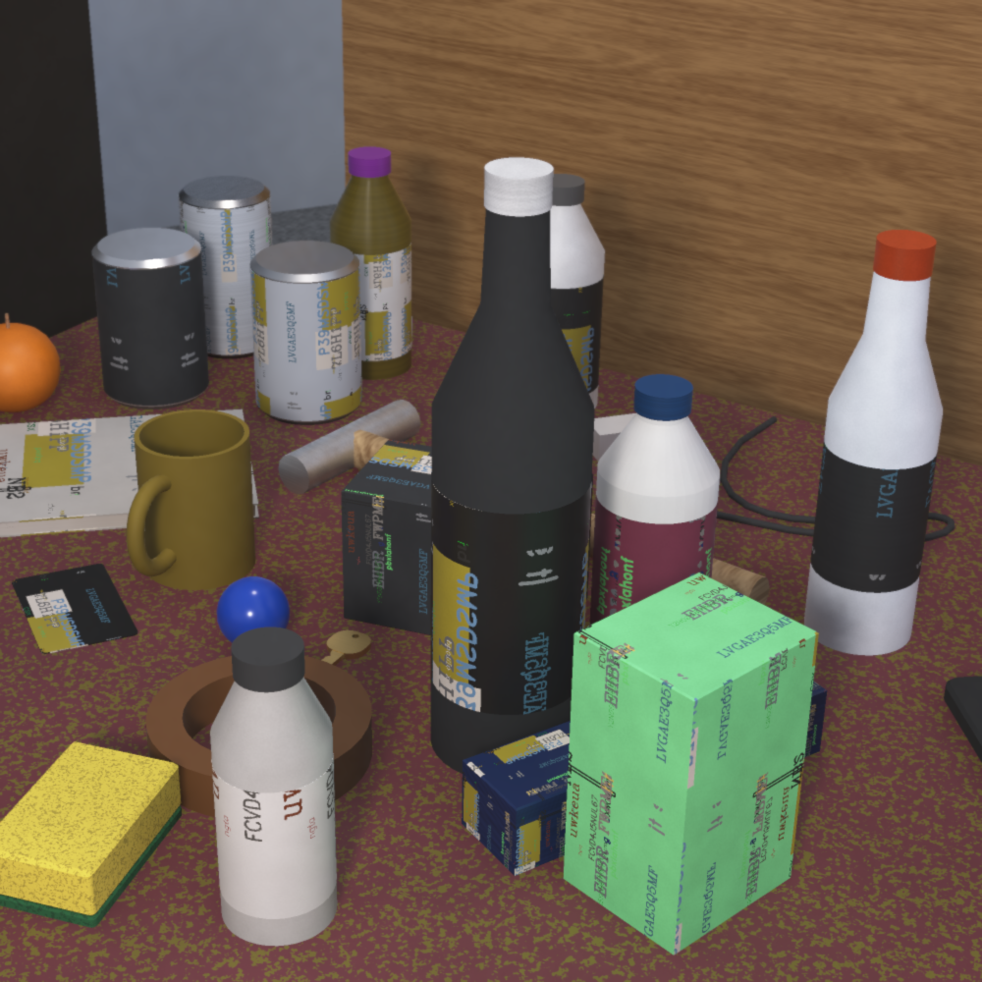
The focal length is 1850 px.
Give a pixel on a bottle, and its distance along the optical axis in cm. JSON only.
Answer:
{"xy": [653, 501], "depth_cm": 94.9}

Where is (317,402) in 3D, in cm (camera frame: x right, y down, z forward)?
(-11.8, -6.1, 126.0)

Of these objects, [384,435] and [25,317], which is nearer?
[384,435]

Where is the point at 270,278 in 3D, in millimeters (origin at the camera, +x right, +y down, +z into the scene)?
(-146, -141, 1224)

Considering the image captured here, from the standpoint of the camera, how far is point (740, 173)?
1.476 meters

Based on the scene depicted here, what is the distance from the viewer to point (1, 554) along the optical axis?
3.624 ft

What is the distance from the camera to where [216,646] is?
1.017m

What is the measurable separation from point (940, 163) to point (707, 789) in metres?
0.757

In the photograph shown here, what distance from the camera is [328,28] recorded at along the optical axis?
4.376m

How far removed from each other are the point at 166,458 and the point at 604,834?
0.362 metres

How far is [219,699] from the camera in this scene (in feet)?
3.118

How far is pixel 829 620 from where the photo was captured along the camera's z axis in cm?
102.0

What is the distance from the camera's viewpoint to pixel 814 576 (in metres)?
1.024

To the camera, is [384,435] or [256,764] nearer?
[256,764]

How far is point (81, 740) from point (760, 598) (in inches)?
15.14

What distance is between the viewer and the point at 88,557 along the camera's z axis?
1103 mm

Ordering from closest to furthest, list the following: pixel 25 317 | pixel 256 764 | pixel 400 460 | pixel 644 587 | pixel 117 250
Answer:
pixel 256 764
pixel 644 587
pixel 400 460
pixel 117 250
pixel 25 317

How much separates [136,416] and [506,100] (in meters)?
0.493
